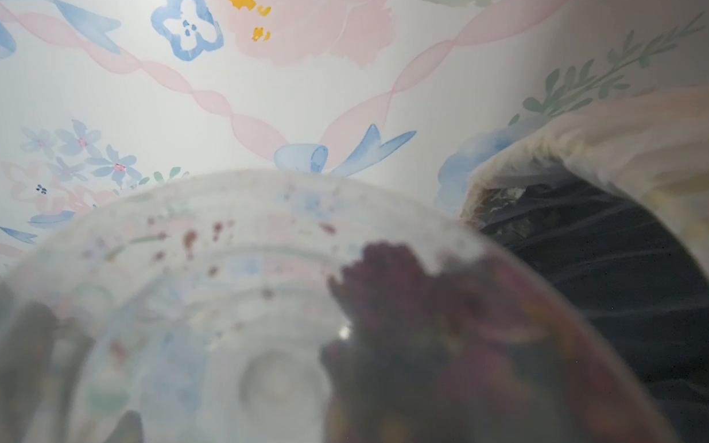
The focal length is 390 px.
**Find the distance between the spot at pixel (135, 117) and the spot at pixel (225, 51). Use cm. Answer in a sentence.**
The distance separating the spot at pixel (135, 117) and the spot at pixel (225, 51) is roughly 12.0 cm.

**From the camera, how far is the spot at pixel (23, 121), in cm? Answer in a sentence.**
The scene depth at the spot at pixel (23, 121) is 33.5 cm.

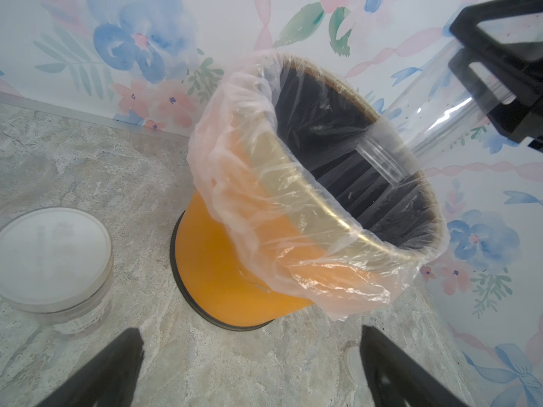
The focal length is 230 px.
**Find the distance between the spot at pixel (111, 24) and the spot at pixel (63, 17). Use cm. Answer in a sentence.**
The distance separating the spot at pixel (111, 24) and the spot at pixel (63, 17) is roughly 5.6 cm.

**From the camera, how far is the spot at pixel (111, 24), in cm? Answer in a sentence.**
The scene depth at the spot at pixel (111, 24) is 31.2 cm.

